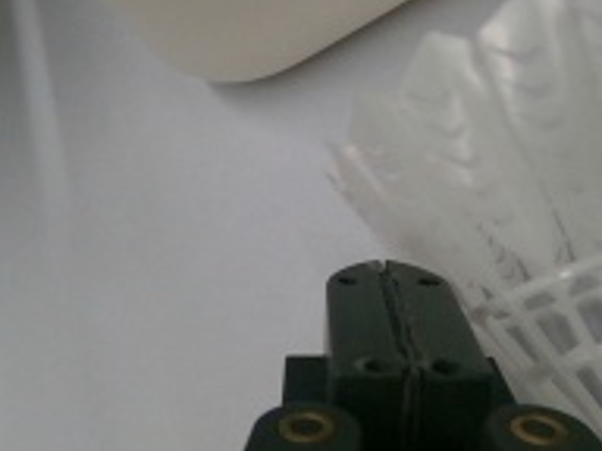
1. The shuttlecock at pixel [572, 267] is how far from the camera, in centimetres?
About 9.5 centimetres.
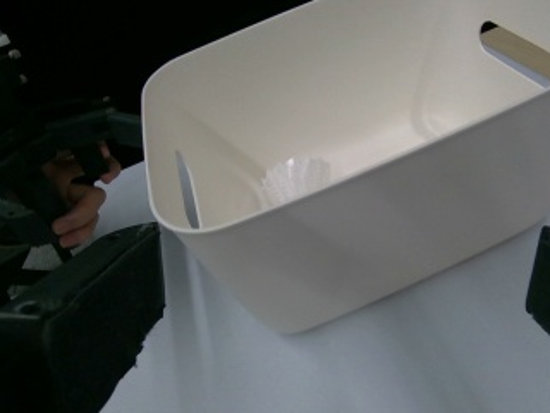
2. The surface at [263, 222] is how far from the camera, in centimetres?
About 16.3 centimetres.
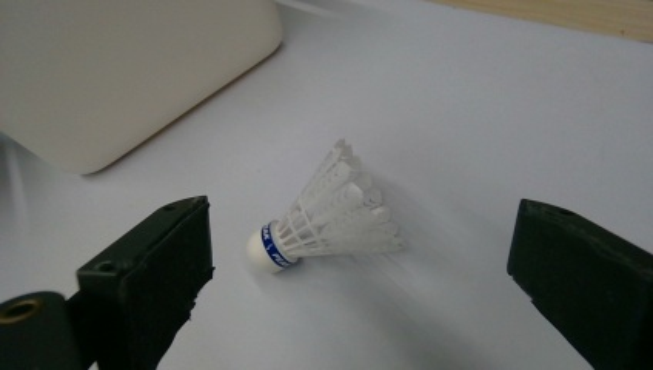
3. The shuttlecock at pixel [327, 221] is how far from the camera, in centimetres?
About 15.3 centimetres.
